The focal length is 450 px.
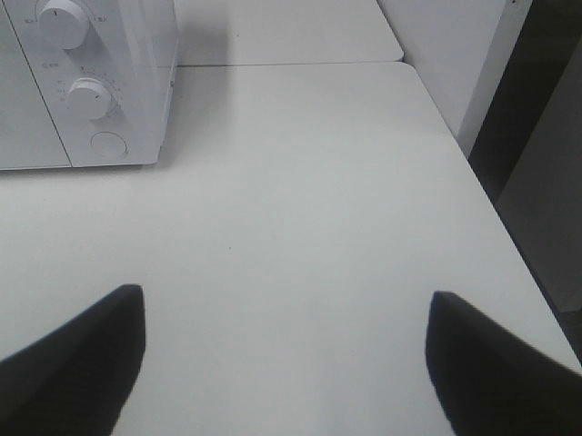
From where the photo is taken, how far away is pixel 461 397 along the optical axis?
101 mm

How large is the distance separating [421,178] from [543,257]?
85.3 centimetres

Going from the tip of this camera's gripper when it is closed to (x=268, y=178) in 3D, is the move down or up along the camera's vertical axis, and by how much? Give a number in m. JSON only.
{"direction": "up", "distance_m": 0.057}

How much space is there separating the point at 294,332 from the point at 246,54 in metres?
0.48

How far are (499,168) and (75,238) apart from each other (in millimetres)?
1284

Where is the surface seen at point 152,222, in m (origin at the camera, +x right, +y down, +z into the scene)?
(-0.143, 0.022, 0.469)

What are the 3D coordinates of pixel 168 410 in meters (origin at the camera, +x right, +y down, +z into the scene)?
(-0.091, 0.155, 0.339)

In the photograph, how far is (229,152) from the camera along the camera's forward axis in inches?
21.65

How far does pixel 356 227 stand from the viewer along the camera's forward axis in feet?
1.54

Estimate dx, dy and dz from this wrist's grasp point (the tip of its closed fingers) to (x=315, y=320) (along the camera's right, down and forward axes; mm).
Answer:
(20, 72, 273)

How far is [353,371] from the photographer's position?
362 mm

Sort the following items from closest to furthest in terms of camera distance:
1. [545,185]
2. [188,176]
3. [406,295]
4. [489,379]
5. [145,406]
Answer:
[489,379] < [145,406] < [406,295] < [188,176] < [545,185]

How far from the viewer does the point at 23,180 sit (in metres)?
0.51

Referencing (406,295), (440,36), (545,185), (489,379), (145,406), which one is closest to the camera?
(489,379)

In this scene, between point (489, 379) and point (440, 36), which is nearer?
point (489, 379)

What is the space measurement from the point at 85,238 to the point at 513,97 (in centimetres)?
156.7

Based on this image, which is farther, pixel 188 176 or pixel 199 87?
pixel 199 87

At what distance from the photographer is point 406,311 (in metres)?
0.40

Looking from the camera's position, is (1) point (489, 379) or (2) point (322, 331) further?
(2) point (322, 331)

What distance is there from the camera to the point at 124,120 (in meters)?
0.47

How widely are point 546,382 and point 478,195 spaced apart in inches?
18.17

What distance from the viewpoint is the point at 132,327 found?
0.10 m

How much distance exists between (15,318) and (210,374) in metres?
0.18

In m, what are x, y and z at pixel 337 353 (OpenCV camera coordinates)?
(0.038, 0.125, 0.372)

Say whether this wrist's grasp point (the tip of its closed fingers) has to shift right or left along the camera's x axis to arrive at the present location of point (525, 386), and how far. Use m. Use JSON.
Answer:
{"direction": "right", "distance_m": 0.040}

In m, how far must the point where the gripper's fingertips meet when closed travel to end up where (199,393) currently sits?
0.26

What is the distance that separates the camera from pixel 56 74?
1.391 ft
